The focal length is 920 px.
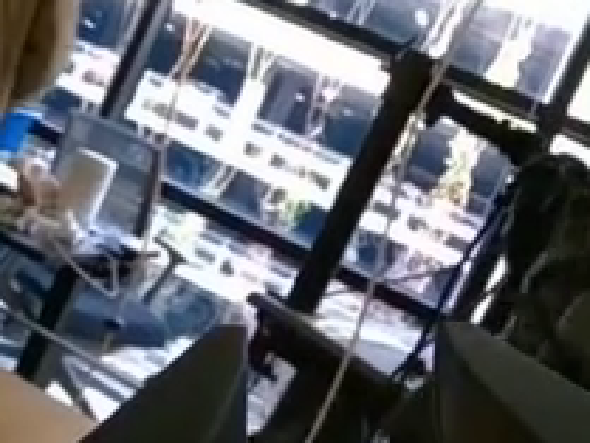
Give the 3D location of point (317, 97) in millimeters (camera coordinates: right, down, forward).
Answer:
(81, -478, 3513)

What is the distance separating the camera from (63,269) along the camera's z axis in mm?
2226

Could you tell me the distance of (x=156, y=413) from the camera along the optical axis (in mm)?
80

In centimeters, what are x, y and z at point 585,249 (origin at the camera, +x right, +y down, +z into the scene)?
(18.2, 1.8, 58.4)

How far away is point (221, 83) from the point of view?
140.41 inches

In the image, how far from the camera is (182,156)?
3.59 m

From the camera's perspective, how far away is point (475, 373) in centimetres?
9.0

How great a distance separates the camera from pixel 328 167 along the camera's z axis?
3.51 meters

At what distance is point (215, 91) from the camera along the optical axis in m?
3.57

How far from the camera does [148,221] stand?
9.232 ft

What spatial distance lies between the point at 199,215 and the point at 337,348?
242.7 centimetres

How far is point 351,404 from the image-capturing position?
1.15m

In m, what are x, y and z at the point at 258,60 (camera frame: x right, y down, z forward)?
(-0.148, -0.626, 3.542)
